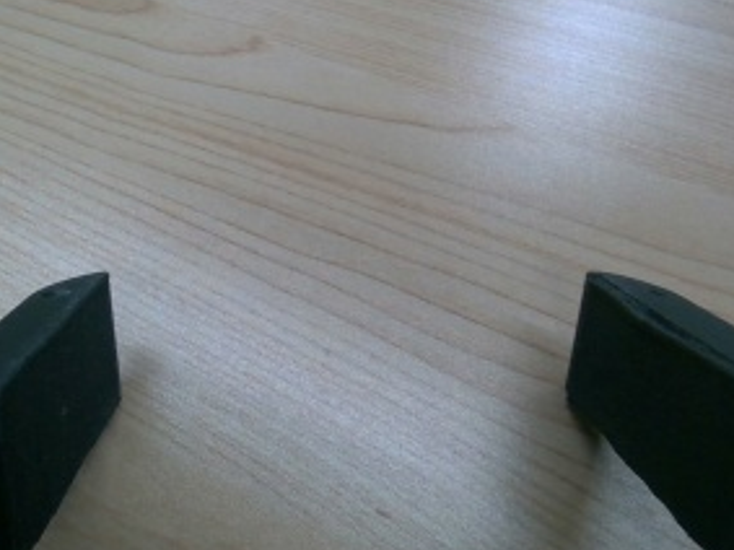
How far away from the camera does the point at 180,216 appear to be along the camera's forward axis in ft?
0.375

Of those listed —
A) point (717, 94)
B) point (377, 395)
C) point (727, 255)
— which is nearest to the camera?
point (377, 395)

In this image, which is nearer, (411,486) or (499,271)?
(411,486)

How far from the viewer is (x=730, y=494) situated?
67 millimetres

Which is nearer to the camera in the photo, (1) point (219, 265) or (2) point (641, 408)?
(2) point (641, 408)

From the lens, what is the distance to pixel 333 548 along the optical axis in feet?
0.291

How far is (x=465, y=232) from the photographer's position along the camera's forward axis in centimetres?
11.9

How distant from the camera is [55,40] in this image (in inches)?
5.32

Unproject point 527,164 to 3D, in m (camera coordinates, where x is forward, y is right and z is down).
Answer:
(0.130, 0.035, -0.024)

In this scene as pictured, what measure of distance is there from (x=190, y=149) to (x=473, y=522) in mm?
93

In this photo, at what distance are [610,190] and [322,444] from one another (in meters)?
0.083

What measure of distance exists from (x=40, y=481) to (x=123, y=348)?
0.040m

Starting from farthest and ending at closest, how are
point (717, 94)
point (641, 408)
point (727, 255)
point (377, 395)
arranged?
point (717, 94) > point (727, 255) > point (377, 395) > point (641, 408)

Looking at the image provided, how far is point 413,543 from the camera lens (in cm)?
9.1

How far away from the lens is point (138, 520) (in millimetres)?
87

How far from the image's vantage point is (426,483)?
0.095 meters

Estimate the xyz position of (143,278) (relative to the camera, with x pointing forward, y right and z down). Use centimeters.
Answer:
(10.7, -4.4, 0.1)

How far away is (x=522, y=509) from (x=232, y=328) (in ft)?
0.191

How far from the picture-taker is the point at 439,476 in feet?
0.314

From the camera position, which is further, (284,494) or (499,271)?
(499,271)

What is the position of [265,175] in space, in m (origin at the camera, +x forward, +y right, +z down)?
(0.121, -0.022, -0.022)

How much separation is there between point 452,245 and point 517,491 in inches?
1.87
